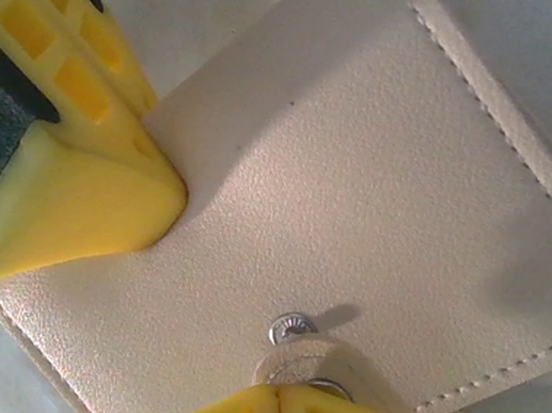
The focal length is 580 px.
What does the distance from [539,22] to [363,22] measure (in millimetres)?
39

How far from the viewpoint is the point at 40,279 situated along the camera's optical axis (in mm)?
121

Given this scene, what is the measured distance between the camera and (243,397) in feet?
0.28

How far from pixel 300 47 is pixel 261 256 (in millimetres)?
37

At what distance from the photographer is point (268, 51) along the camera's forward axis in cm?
9.4

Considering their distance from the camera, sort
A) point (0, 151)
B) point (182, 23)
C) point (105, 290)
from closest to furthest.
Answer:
1. point (0, 151)
2. point (105, 290)
3. point (182, 23)

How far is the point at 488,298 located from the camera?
0.301 feet

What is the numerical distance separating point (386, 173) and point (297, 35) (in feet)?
0.09

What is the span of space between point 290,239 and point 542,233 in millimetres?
40

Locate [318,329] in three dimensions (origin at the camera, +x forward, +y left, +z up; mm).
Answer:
(102, -7, -22)

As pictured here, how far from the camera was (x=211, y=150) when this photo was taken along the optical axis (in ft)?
0.33

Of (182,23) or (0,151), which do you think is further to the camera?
(182,23)

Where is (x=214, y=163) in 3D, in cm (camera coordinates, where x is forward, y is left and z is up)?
(10.2, 1.1, 0.8)

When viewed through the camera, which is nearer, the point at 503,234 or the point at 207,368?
the point at 503,234

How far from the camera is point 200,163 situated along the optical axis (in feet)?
0.34

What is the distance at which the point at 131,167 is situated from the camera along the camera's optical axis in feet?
0.29

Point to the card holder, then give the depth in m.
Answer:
(389, 179), 0.092 m

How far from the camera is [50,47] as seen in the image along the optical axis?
8.3cm
